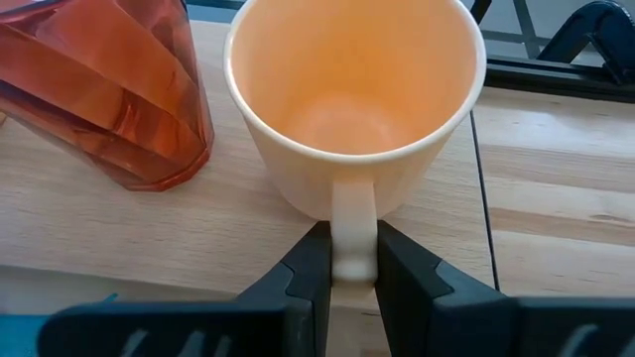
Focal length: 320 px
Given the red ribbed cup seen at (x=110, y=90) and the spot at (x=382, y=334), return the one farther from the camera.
The spot at (x=382, y=334)
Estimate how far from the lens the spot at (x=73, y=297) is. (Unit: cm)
19.7 cm
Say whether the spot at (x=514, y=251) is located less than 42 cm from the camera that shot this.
Yes
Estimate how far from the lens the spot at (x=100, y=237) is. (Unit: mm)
174 mm
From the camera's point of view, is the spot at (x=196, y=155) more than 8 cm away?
Yes
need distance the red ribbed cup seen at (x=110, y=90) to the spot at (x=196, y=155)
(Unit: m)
0.071 m
